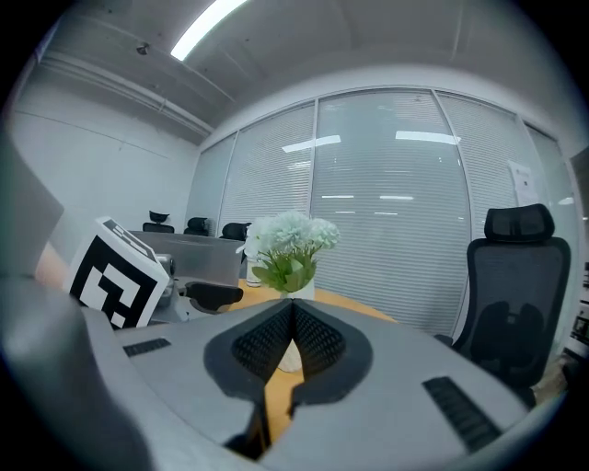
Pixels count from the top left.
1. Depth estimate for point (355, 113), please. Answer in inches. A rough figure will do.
34
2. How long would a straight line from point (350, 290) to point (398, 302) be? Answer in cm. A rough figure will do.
30
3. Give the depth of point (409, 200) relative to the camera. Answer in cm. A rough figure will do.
67
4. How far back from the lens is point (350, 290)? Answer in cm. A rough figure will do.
79
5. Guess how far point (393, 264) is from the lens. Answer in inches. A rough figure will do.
27
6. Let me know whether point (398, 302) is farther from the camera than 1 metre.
No
